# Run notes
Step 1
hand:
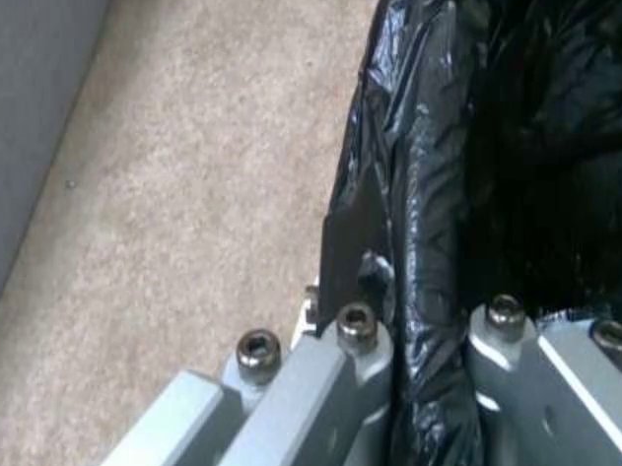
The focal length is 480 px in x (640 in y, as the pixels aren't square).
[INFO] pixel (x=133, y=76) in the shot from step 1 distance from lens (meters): 0.641
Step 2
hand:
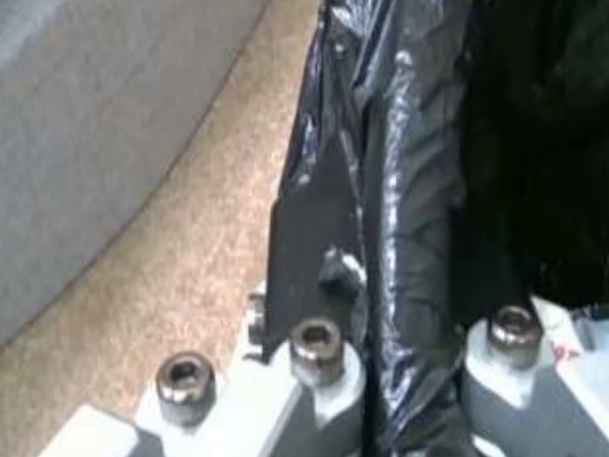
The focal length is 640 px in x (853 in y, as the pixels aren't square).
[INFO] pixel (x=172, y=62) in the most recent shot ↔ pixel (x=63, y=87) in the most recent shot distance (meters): 0.101
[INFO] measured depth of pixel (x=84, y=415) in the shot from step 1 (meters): 0.453
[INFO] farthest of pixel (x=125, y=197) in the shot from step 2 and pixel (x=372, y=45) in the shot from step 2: pixel (x=125, y=197) in the shot from step 2
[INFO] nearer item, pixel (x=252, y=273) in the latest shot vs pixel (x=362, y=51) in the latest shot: pixel (x=362, y=51) in the latest shot
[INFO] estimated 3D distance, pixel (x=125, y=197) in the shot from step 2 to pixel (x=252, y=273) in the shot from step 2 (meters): 0.109
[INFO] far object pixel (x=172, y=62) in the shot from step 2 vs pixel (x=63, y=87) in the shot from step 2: pixel (x=172, y=62) in the shot from step 2
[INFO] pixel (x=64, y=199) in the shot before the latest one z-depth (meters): 0.571
